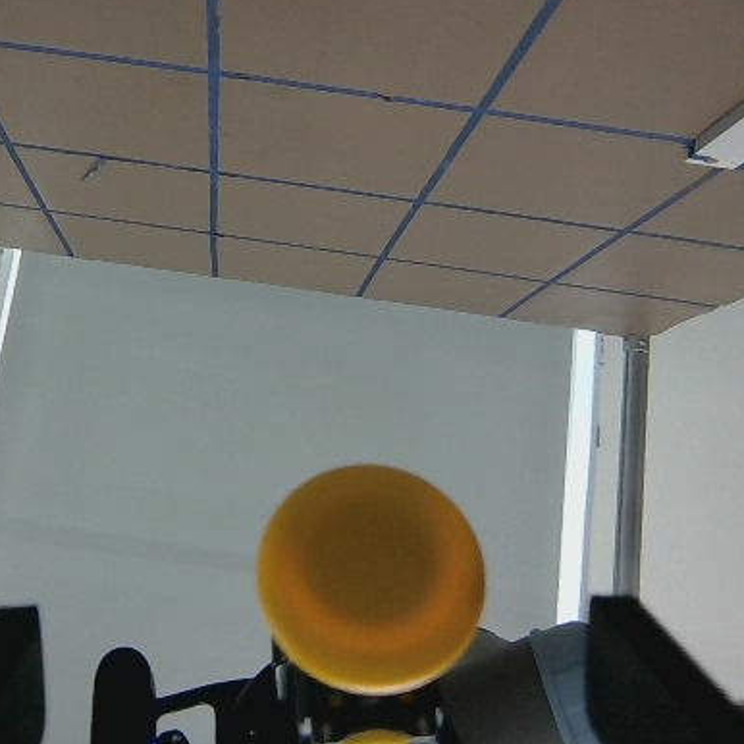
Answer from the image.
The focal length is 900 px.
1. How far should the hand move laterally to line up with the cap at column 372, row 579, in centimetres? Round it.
That's 1cm right.
